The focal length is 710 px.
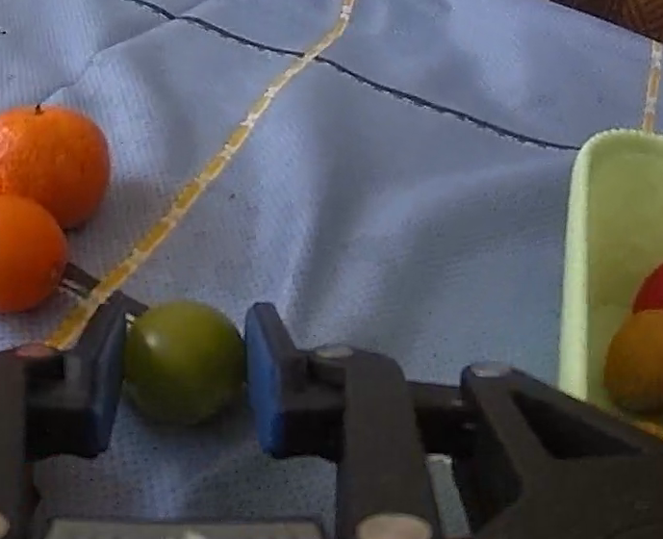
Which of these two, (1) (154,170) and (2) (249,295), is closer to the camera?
(2) (249,295)

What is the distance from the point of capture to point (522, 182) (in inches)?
10.21

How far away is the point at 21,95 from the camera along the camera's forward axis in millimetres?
239

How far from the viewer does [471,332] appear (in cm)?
20.2

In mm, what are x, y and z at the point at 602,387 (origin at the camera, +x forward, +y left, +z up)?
(193, -78, -35)

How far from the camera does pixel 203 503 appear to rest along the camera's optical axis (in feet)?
0.488

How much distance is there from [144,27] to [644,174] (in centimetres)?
21.8

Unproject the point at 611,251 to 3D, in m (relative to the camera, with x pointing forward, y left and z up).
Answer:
(0.210, -0.087, 0.003)

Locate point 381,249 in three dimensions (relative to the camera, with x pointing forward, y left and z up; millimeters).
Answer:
(216, -15, 6)

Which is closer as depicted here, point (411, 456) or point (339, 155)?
point (411, 456)

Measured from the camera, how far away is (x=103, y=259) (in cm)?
19.3

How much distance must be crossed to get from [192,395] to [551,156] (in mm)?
190

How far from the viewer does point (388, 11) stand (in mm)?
343

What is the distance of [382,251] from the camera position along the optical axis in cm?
21.5

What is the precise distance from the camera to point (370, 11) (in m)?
0.343

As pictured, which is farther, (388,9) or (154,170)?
(388,9)

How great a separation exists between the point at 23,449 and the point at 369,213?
165 mm

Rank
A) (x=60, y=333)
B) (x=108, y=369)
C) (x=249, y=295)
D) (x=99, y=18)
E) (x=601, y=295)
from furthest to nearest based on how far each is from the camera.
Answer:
1. (x=99, y=18)
2. (x=601, y=295)
3. (x=249, y=295)
4. (x=60, y=333)
5. (x=108, y=369)

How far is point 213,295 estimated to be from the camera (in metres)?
0.192

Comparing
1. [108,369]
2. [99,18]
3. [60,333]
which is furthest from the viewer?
[99,18]

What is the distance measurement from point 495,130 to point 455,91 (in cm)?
2.9

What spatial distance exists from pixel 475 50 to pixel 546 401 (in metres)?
0.268
